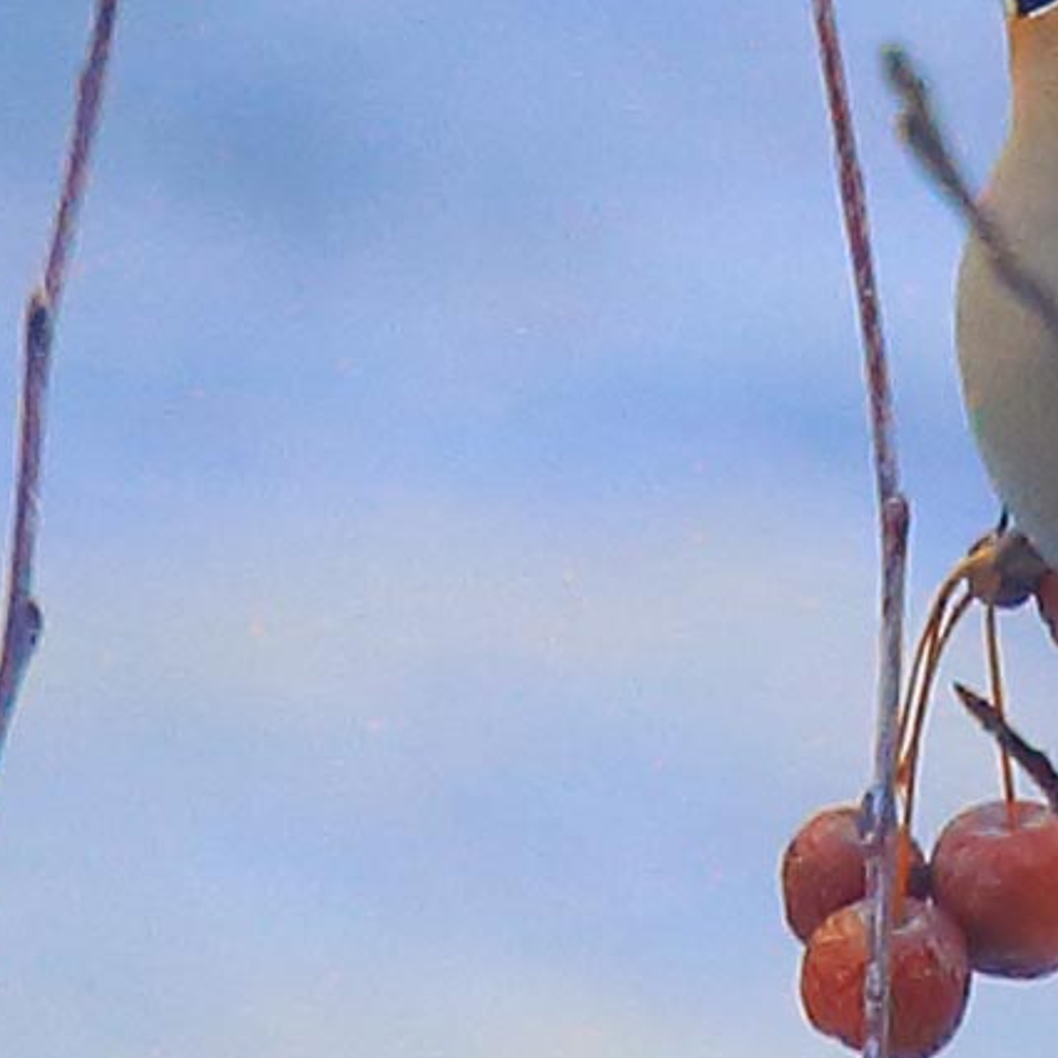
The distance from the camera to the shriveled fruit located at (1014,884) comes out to 25.6 inches.
